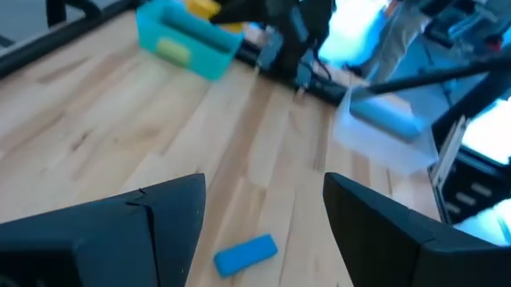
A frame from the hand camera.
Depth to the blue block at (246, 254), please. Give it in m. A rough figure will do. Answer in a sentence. The camera sees the blue block at (246, 254) at a depth of 0.33 m.
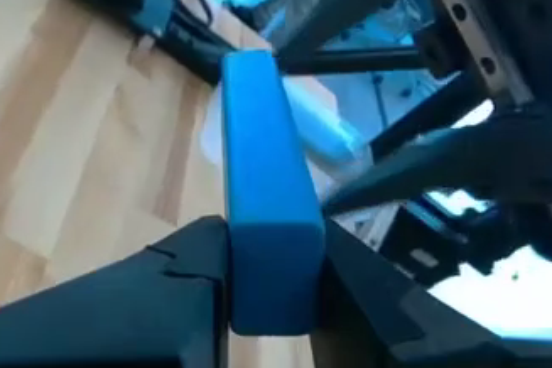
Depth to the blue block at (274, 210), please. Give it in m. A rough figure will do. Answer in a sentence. The camera sees the blue block at (274, 210) at a depth of 0.09 m.
